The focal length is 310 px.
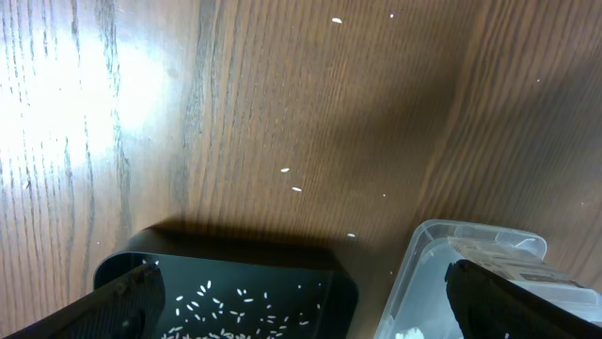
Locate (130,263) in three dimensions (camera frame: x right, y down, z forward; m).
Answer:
(-0.126, 0.067, 0.220)

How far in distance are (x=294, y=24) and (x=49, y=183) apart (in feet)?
0.683

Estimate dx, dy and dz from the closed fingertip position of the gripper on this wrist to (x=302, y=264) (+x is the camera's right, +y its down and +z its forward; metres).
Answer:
(0.000, 0.041, 0.149)

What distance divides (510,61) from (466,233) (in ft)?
0.491

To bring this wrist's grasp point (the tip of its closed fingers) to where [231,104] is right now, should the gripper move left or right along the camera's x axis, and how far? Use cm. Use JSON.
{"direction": "left", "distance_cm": 5.0}

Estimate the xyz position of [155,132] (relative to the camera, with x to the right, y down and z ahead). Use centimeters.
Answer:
(-10.5, -2.7, 21.7)

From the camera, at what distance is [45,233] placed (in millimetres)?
230

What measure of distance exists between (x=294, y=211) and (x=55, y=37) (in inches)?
7.86

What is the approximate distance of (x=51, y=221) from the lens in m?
0.227

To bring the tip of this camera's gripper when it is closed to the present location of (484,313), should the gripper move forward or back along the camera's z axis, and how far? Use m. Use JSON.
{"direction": "back", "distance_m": 0.022}

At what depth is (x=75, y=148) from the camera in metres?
0.213

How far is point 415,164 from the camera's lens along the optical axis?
254 millimetres

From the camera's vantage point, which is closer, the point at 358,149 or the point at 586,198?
the point at 358,149

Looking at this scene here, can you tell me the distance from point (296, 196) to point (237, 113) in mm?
80

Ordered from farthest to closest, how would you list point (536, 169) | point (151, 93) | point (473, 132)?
1. point (536, 169)
2. point (473, 132)
3. point (151, 93)

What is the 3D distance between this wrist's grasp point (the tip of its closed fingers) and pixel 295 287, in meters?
0.193

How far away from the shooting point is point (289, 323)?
0.942 ft

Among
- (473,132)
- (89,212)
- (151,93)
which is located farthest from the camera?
(473,132)

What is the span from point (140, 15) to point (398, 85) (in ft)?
0.599

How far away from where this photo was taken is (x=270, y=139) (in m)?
0.230

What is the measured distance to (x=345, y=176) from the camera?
0.249 metres

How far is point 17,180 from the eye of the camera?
0.215 meters

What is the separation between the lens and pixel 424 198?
266 mm

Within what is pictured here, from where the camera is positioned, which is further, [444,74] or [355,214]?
[355,214]

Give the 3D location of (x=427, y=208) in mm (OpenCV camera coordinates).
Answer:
(110, 34, 270)

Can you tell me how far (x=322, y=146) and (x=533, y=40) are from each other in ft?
0.603
